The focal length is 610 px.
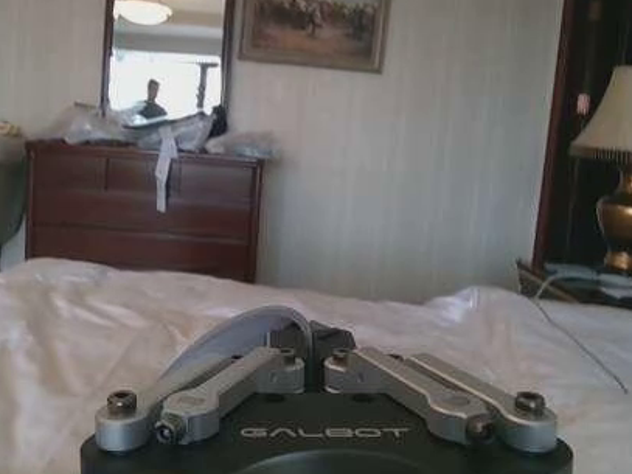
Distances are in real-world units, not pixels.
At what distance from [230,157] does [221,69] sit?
0.657 meters

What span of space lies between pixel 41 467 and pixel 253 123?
9.482 ft

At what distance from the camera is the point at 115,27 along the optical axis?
3.225m

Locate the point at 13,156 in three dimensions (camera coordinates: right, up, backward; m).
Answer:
(-1.454, 0.387, -2.804)

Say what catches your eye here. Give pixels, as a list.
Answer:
- grey fabric (241, 328)

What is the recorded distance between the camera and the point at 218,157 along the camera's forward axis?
2.939 metres

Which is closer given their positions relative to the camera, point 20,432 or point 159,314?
point 20,432

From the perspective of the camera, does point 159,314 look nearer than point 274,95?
Yes

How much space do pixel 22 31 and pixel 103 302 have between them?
262.9 centimetres

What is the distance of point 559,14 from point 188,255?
2428 mm

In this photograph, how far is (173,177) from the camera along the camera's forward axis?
2.945 m

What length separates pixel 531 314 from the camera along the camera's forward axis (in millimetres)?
1284

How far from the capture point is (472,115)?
347.2 centimetres

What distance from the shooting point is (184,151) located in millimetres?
2935

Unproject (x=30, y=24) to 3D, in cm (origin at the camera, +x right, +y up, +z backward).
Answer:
(-160.4, 119.5, -323.7)

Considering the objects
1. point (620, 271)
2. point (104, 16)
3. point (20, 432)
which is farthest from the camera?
point (104, 16)

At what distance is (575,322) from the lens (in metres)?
1.287

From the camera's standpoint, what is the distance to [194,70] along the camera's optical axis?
329.6 centimetres
